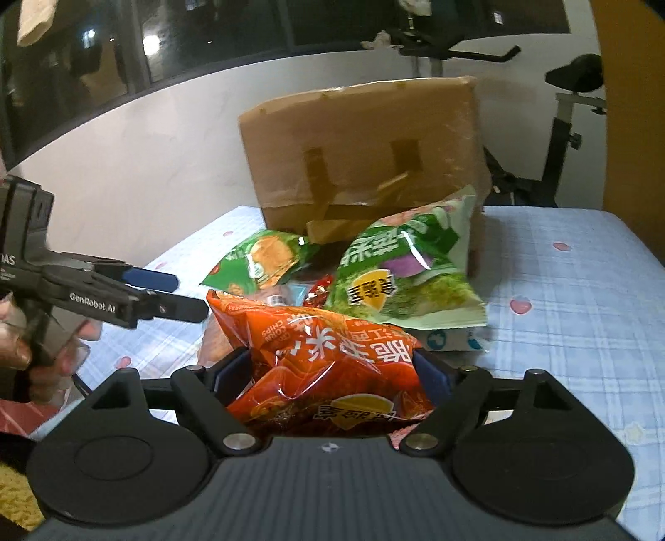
the exercise bike at (569, 125) depth	63.2 centimetres
depth reading for the orange corn chips bag at (328, 362)	10.5 centimetres
the surface at (230, 457) z distance from camera	5.3 centimetres
est. distance the light blue checked sheet at (561, 299) to the orange corn chips bag at (328, 362)	28.1 centimetres
the light blue checked sheet at (561, 299) z distance from camera	25.6 centimetres
